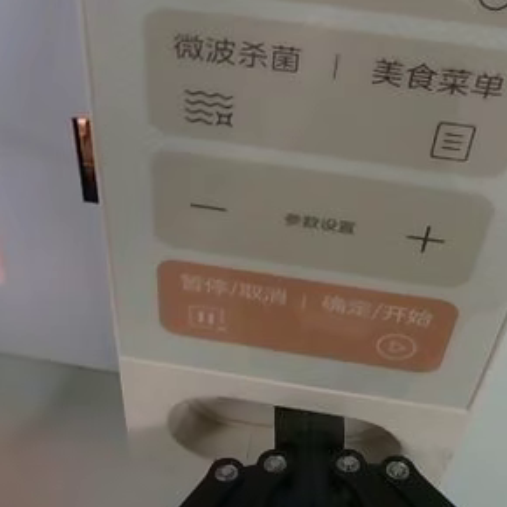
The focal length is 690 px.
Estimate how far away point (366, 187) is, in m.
0.115
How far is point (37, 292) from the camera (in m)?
0.184
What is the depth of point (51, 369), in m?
0.222
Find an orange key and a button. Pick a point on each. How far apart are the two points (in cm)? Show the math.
Orange key: pixel (305, 319), depth ≈ 13.7 cm
Button: pixel (238, 429), depth ≈ 17.4 cm
Gap in the image plane ≈ 4.0 cm
Depth gap = 17.4 − 13.7 = 3.7 cm
Distance = √(gap in the image plane² + depth gap²) = √(4.0² + 3.7²) = 5.4 cm
